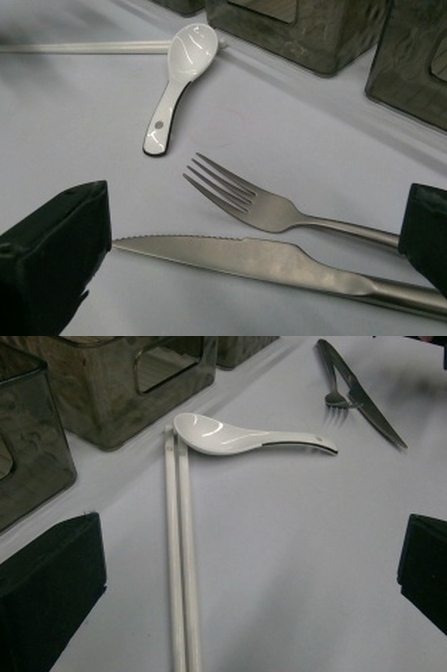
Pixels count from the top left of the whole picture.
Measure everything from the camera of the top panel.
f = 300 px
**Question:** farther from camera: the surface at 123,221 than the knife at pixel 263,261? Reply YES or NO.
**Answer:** YES

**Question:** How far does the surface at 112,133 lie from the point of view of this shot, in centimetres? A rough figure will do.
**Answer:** 22 centimetres

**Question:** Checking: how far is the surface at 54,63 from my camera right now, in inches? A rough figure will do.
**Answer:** 12 inches

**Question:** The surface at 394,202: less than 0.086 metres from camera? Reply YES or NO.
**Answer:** NO

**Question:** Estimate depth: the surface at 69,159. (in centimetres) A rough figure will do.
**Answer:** 21 centimetres

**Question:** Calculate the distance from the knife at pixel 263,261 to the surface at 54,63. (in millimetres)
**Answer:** 280 millimetres

